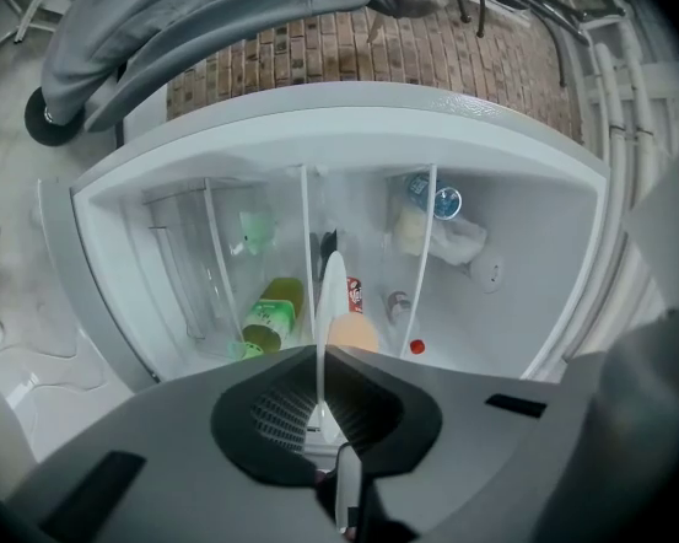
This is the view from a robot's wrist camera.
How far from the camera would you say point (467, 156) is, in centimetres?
16.7 centimetres
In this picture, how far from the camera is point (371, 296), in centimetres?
63.4 centimetres
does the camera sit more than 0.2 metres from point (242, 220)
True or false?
true
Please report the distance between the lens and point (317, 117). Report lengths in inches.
4.0 inches
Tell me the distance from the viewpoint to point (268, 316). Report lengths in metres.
0.382 metres
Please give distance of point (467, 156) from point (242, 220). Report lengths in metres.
0.417 metres
